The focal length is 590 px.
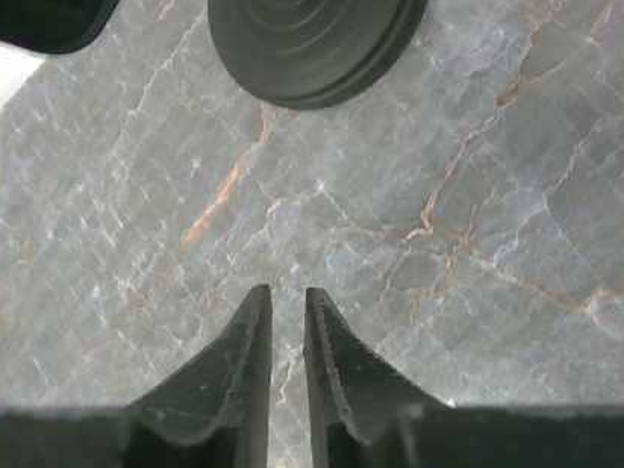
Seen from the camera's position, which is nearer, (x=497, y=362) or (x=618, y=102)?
(x=618, y=102)

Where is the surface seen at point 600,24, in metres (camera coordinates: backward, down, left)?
(-0.205, -0.073, -0.100)

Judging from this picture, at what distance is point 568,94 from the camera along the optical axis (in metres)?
0.211

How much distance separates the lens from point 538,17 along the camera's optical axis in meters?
0.216

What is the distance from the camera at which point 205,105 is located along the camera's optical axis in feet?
1.008

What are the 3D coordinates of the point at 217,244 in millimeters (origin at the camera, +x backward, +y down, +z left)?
(-302, 5, 48)

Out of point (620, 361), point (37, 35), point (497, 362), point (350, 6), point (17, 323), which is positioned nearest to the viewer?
point (37, 35)

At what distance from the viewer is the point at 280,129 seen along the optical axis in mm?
280

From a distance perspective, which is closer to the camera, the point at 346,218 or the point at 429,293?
the point at 429,293

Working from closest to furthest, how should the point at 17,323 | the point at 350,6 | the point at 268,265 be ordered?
the point at 350,6, the point at 268,265, the point at 17,323

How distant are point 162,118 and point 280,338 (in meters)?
0.139

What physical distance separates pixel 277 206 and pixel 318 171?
0.027 metres

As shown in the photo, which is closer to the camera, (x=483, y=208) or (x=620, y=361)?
(x=620, y=361)

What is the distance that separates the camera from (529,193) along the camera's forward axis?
0.715 feet

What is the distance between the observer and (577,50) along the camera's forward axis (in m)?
0.209

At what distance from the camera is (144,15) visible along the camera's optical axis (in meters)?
0.334

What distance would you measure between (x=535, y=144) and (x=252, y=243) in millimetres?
137

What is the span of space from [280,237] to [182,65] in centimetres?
11.4

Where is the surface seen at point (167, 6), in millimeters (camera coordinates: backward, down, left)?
(-324, -127, 81)

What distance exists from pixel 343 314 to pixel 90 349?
0.181m

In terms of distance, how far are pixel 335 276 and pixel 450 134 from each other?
0.079m

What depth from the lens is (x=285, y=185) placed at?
27.8 centimetres

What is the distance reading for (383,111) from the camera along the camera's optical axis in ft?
0.822
